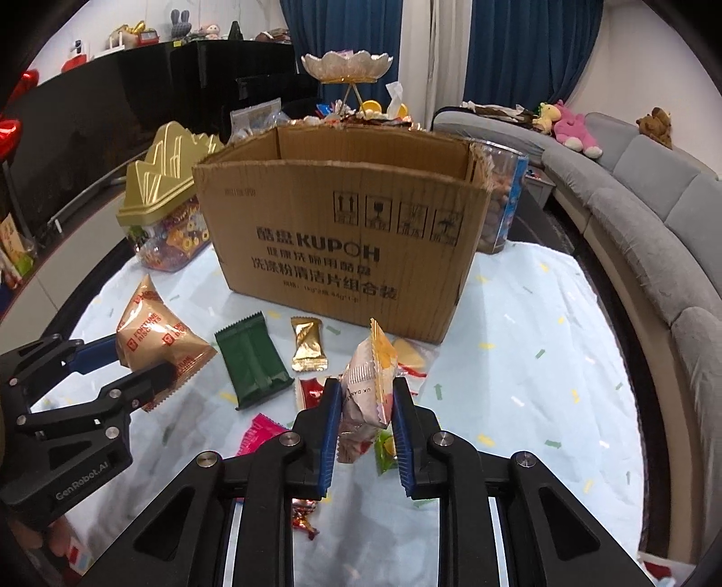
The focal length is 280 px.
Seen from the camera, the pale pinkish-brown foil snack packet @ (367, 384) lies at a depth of 10.7 centimeters.
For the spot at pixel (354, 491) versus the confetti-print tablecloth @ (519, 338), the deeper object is the confetti-print tablecloth @ (519, 338).
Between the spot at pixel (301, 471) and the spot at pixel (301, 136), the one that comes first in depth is the spot at pixel (301, 471).
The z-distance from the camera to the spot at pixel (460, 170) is 25.3 centimeters.
